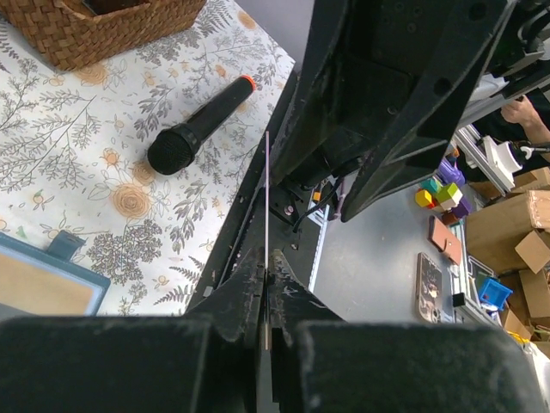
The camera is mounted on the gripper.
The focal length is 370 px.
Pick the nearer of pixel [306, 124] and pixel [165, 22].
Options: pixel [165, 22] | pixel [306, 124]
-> pixel [306, 124]
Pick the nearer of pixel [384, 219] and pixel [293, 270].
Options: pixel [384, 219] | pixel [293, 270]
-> pixel [293, 270]
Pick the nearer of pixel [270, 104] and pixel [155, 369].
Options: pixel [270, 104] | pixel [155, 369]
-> pixel [155, 369]
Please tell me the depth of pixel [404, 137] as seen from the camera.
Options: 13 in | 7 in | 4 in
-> 7 in
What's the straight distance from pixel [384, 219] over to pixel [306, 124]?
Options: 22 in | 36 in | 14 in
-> 22 in
